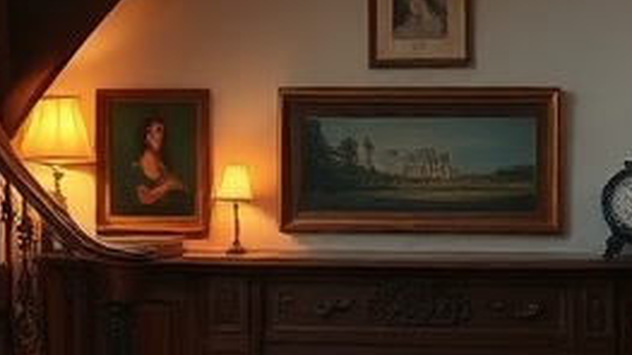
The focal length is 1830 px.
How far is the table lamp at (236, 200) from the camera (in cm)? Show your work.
Opposite edges: (234, 163), (234, 254)
True size ~ 35.2 cm
Apparent size = 254 - 163 = 91 px
Distance = focal length * true size / apparent size = 1830 * 35.2 / 91 = 707.9 cm
